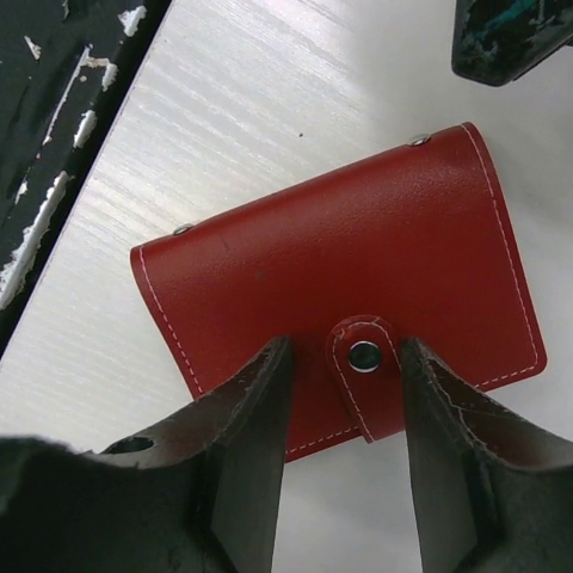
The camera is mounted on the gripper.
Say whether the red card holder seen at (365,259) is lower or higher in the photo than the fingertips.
In the photo, the red card holder seen at (365,259) appears higher than the fingertips.
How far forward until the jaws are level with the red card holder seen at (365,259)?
The approach-axis offset between the TCP and the red card holder seen at (365,259) is 1.6 centimetres.
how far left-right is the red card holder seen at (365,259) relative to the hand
The sideways correction needed to align the end effector with the red card holder seen at (365,259) is 0.6 centimetres right.
